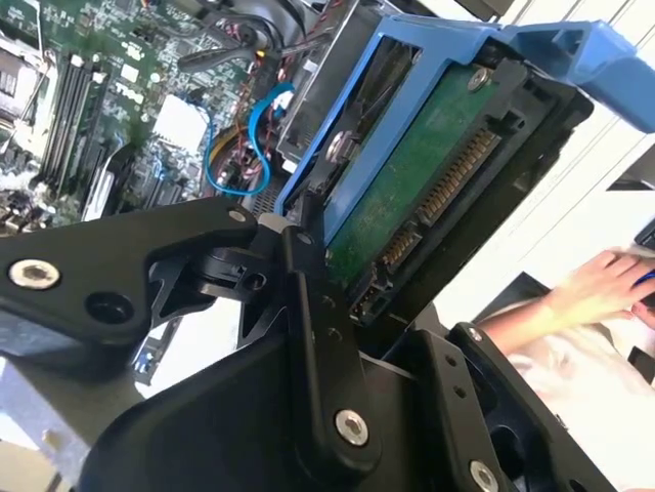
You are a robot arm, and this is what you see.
- Pick the farther one: point (273, 152) or point (413, 457).
- Point (273, 152).
- Which would the camera see as farther away: point (173, 302) or point (644, 283)?
- Point (644, 283).
- Camera-wise, point (265, 48) or point (178, 274), which is closer?
- Point (178, 274).
- Now find how far point (178, 274) is from point (273, 152).
- 27.1 cm.
- Let me know the depth of point (18, 46).
- 36.1 cm.
